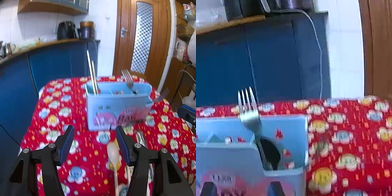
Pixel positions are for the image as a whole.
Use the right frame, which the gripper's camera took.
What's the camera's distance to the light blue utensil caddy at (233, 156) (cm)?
Depth: 21.1 centimetres.
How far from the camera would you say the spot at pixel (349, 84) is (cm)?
Roughly 164.4 centimetres.
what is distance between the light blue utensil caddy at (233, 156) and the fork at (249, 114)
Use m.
approx 0.068 metres
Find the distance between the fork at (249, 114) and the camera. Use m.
Close to 0.266 metres.
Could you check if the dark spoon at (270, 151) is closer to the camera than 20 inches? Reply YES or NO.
YES
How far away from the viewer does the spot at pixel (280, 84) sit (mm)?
1261 millimetres.
